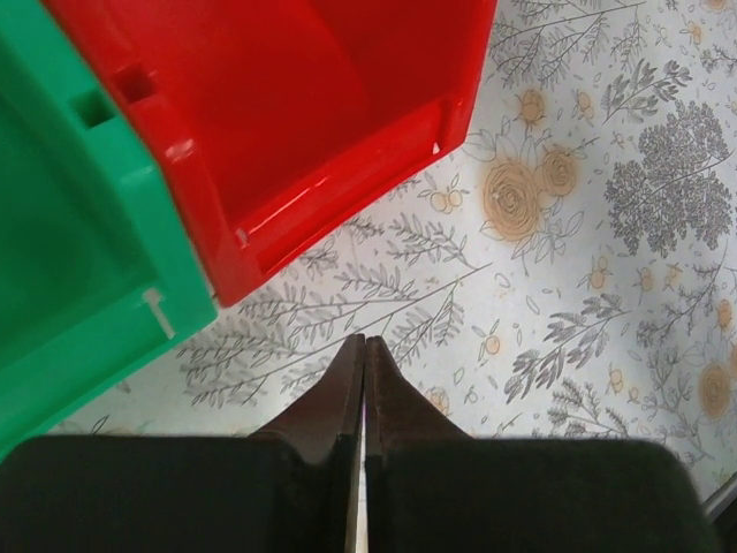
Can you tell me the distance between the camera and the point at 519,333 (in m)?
0.26

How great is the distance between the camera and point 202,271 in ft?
0.46

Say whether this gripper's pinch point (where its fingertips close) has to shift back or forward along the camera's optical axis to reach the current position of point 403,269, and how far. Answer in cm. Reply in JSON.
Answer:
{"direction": "forward", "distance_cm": 8.0}

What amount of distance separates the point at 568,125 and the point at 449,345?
15.2 cm

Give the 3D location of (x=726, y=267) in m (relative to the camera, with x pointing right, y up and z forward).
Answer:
(0.263, 0.006, 0.358)

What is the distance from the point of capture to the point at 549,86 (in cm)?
28.2

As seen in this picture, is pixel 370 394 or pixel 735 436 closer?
pixel 370 394

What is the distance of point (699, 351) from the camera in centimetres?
33.6

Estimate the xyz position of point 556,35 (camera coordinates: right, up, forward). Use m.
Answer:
(0.110, 0.141, 0.287)

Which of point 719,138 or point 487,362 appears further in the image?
point 719,138

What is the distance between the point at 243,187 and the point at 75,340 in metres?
0.09

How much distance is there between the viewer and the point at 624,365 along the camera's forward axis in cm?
29.9

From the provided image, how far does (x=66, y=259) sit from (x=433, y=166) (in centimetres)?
16.0

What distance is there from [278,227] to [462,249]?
11.8 centimetres

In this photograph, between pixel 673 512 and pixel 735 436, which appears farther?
pixel 735 436

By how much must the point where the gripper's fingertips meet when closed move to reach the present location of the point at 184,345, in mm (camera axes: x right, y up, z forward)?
(-67, -5, 34)

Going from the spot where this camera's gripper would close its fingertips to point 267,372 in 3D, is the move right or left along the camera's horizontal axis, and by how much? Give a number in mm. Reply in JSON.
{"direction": "left", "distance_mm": 39}

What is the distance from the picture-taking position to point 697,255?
0.34 metres

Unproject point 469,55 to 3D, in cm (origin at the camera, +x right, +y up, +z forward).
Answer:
(3.5, 7.6, 17.0)

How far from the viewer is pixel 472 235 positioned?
24.9 cm

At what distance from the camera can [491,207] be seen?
25.6cm

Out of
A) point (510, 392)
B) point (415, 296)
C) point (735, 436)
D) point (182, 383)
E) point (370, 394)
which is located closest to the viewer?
point (370, 394)

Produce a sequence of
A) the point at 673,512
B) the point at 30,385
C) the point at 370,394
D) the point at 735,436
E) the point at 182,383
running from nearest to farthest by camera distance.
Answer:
the point at 673,512 < the point at 370,394 < the point at 30,385 < the point at 182,383 < the point at 735,436

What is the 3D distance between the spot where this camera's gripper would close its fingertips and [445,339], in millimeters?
96

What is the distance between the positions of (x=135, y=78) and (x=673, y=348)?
0.34m

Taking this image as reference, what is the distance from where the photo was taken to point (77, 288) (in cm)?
16.7

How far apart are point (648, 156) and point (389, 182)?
8.98 inches
